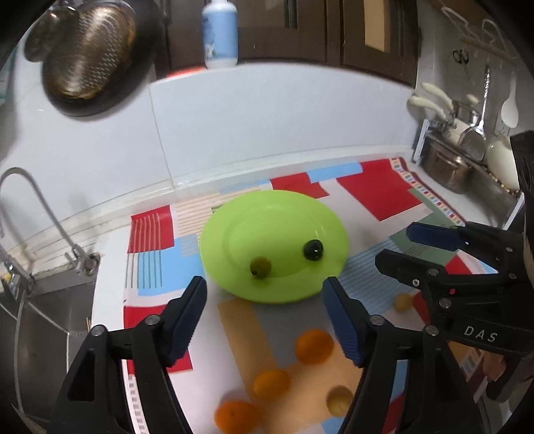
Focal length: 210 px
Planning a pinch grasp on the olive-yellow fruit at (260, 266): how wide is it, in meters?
0.027m.
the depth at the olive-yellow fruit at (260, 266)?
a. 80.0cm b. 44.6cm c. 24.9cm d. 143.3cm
c.
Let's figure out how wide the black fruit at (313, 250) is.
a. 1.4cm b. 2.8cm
b.
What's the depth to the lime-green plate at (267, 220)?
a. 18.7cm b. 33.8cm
b.
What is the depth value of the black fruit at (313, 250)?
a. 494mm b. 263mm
b.
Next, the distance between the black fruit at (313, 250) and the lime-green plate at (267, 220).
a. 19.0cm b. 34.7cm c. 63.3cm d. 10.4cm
d.
